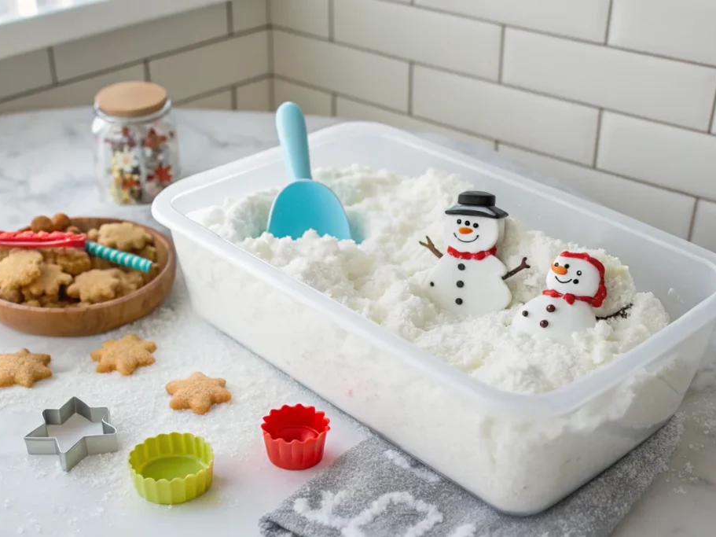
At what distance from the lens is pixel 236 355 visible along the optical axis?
0.93 metres

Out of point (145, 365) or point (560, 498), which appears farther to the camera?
point (145, 365)

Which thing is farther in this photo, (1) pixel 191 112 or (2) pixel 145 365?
(1) pixel 191 112

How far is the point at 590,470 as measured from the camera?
75 cm

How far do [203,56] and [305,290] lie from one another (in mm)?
972

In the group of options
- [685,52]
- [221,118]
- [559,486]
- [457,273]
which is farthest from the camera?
[221,118]

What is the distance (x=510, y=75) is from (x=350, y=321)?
773mm

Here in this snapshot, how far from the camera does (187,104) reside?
1.67 metres

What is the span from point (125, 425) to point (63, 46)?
2.73ft

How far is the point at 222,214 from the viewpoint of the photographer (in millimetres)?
980

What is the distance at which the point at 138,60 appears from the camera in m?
1.57

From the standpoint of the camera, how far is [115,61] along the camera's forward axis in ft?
5.04

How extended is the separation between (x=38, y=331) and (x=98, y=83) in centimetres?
70

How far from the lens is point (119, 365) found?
0.90 metres

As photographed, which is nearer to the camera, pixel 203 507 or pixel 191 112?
pixel 203 507

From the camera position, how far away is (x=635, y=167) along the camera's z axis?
1322 millimetres

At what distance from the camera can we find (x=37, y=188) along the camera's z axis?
1.25m

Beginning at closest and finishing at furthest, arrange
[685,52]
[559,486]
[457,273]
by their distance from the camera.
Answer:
[559,486]
[457,273]
[685,52]

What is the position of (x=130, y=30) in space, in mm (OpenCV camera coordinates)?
(-382, -399, 1526)

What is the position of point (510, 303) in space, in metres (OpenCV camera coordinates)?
(0.15, 0.03, 0.89)

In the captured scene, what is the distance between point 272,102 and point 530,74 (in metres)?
0.61

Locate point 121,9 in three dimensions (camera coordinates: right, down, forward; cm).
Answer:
(-38, -41, 145)

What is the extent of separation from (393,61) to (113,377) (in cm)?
86
